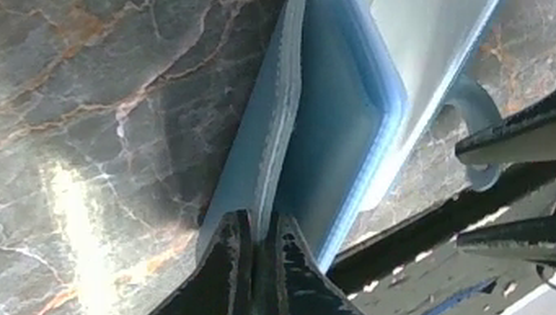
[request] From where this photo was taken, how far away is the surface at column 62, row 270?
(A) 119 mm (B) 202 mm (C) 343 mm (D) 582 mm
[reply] B
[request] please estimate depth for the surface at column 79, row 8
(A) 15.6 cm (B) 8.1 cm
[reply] A
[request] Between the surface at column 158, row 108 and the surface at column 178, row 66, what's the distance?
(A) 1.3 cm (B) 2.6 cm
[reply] A
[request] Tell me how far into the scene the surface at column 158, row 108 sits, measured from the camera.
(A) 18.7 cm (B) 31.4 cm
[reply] A
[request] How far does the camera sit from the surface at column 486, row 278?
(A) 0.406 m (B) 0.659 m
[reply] A
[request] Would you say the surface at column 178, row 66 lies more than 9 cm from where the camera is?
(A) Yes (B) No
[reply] A
